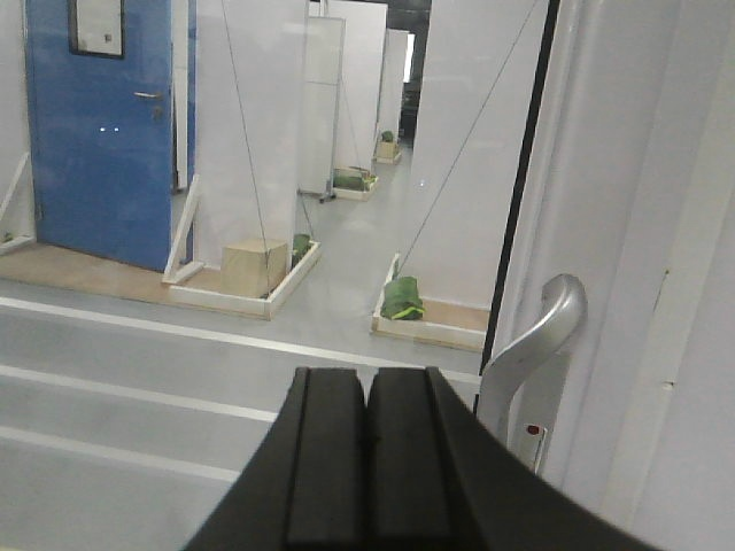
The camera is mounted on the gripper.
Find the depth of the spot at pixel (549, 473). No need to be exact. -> about 45 centimetres
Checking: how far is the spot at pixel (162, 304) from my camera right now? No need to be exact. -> about 45 centimetres
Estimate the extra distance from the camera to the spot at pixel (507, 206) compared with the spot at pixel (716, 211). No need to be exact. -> about 6 centimetres
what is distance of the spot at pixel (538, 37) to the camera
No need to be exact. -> about 40 centimetres
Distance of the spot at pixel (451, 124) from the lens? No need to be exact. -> about 43 centimetres
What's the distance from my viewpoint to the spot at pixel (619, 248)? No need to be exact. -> about 39 centimetres
